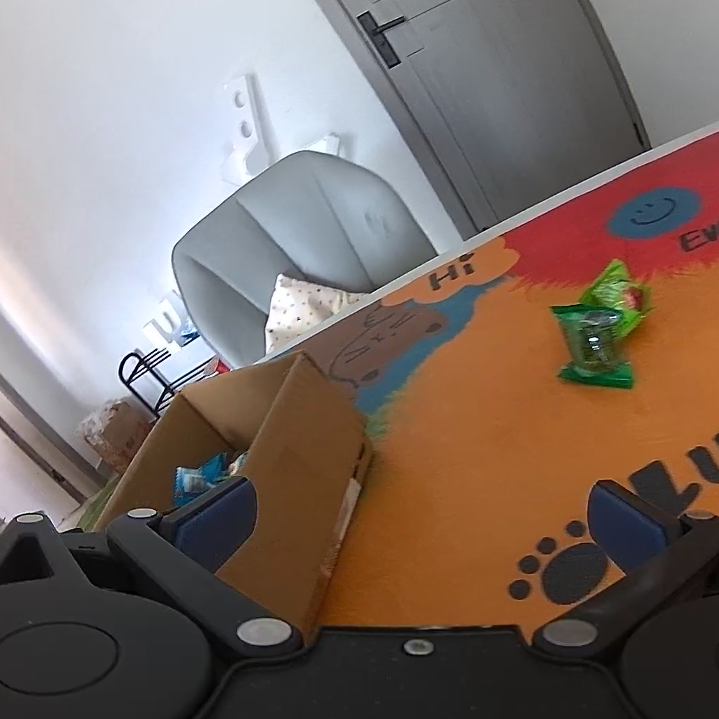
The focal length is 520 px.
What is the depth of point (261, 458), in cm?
28.6
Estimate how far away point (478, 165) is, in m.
1.898
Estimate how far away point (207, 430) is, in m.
0.430
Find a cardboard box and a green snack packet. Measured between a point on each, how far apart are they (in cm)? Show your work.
Cardboard box: at (282, 412), depth ~ 31.0 cm
Green snack packet: at (587, 327), depth ~ 31.1 cm
Gap across the image ~ 19.5 cm
Depth gap = 31.1 - 31.0 = 0.1 cm
Total distance = sqrt(gap across the image**2 + depth gap**2) = sqrt(19.5**2 + 0.1**2) = 19.5 cm
